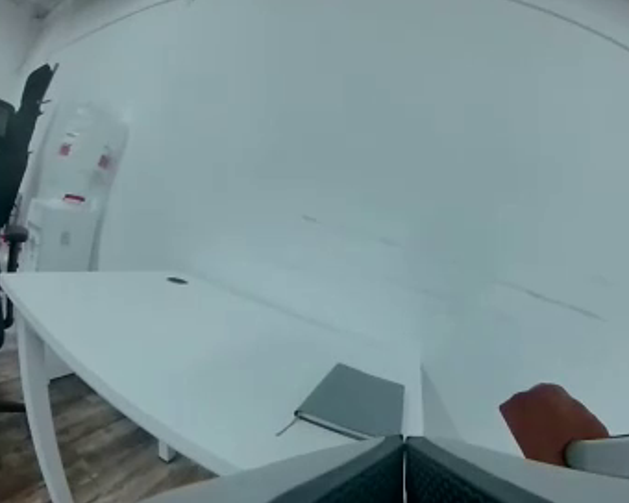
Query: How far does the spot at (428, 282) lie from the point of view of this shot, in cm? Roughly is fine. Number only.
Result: 78
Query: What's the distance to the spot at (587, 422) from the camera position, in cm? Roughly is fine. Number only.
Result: 12
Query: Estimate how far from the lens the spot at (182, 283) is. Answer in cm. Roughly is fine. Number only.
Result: 94
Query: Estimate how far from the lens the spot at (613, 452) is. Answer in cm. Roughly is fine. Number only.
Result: 9
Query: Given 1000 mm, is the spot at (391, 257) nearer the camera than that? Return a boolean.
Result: True
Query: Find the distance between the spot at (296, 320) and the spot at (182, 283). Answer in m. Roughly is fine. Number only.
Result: 0.40
